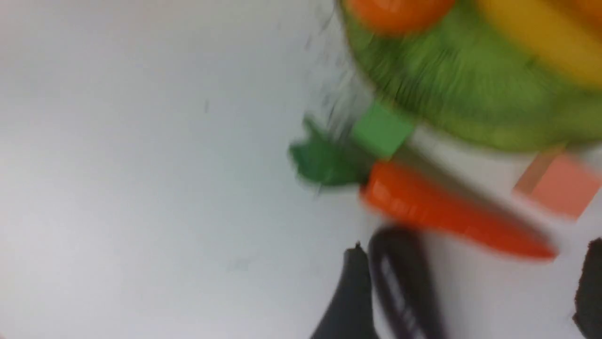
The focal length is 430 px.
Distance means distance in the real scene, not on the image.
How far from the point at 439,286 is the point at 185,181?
219 mm

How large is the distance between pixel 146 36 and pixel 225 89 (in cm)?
8.5

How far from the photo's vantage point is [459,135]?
29.6 centimetres

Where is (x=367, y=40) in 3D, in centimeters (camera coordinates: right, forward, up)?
(4.2, 31.7, 10.1)

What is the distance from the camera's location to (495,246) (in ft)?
0.998

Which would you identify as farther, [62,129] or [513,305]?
[62,129]

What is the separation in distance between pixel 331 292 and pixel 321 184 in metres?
0.087

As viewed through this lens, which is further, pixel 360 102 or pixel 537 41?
pixel 360 102

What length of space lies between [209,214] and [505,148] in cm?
22.8

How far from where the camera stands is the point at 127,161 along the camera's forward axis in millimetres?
361

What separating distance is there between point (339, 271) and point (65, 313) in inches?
9.28

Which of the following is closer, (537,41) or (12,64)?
(537,41)

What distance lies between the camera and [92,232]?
36.2 centimetres

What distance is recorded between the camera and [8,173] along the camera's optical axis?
1.233 ft

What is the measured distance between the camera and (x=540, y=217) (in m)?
0.322

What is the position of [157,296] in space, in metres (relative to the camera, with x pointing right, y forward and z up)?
(-0.125, 0.353, -0.098)

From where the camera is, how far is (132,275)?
0.356 meters

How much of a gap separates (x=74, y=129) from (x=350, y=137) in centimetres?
23.7

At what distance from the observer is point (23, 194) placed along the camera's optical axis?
1.223 feet

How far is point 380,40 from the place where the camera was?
32.4cm

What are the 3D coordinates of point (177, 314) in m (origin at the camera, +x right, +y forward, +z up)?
(-0.109, 0.350, -0.112)
